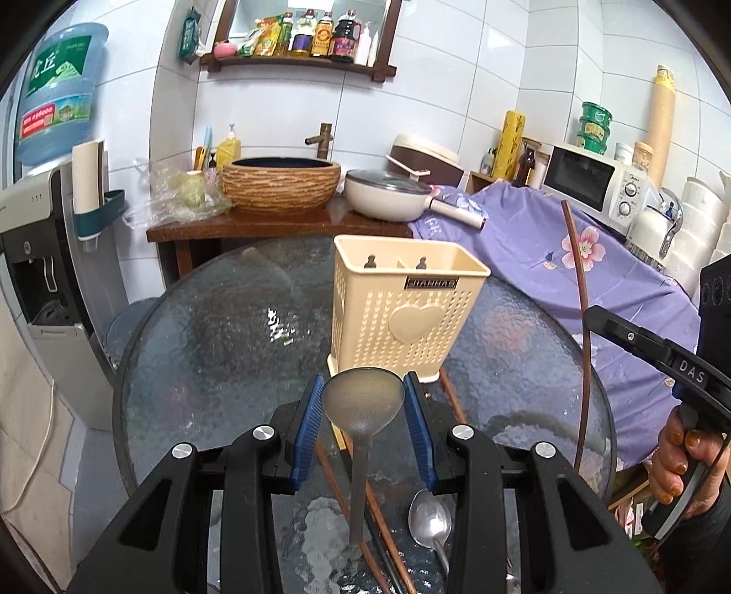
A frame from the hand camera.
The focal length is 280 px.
Could you tell me how far apart the woven basin at (281, 185) and the metal spoon at (430, 521) really are in cm? Digits only.
Answer: 75.7
Depth to the white lidded pan at (389, 194), please. (in cm) Digits only.
Answer: 75.4
Pick the farther one: the metal spoon at (430, 521) or the woven basin at (281, 185).
Answer: woven basin
hey which is further back, the cream perforated utensil holder at (402, 311) or the purple flowered cloth at (594, 270)
Answer: purple flowered cloth
Let me check the distance from the cream perforated utensil holder at (402, 311) to the purple flowered cloth at (594, 270). (in cm) Digits only.
Answer: 77.3
